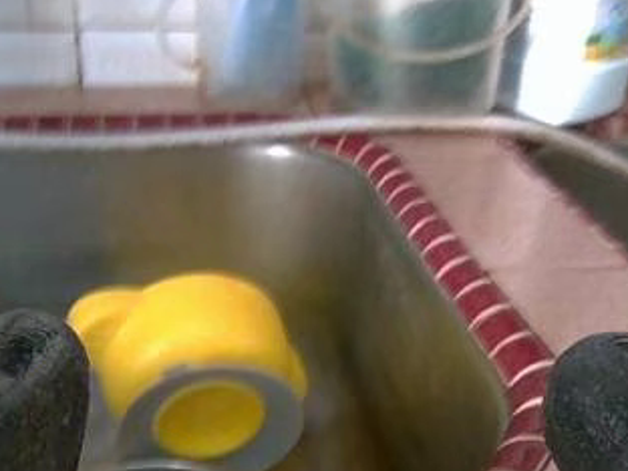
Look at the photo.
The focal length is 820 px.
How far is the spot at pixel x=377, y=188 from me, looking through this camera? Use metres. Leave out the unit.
0.432
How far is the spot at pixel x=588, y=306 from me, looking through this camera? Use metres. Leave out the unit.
0.309
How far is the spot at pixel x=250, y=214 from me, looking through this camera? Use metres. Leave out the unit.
0.496
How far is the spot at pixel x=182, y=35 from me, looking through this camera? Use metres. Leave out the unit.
0.538
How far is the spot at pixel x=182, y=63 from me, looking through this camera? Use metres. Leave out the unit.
0.543
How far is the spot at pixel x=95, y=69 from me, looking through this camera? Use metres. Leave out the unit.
0.537
